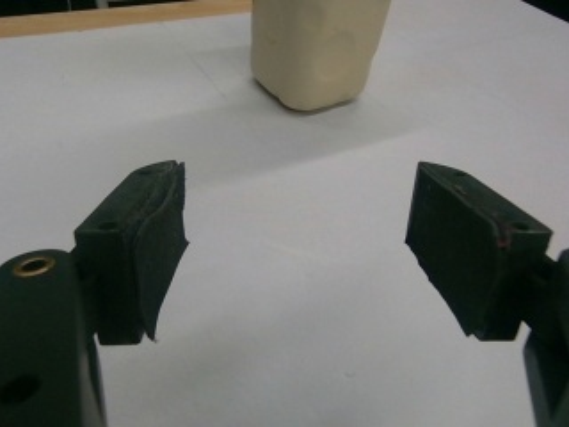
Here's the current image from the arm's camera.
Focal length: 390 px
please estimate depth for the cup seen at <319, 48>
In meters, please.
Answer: 0.265 m.
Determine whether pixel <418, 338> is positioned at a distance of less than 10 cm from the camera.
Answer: No.
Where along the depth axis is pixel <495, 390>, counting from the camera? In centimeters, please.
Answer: 17.7 cm.
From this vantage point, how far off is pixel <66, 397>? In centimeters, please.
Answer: 4.8 cm.
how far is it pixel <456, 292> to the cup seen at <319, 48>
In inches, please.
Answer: 8.6 in.
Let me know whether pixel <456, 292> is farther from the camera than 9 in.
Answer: No.
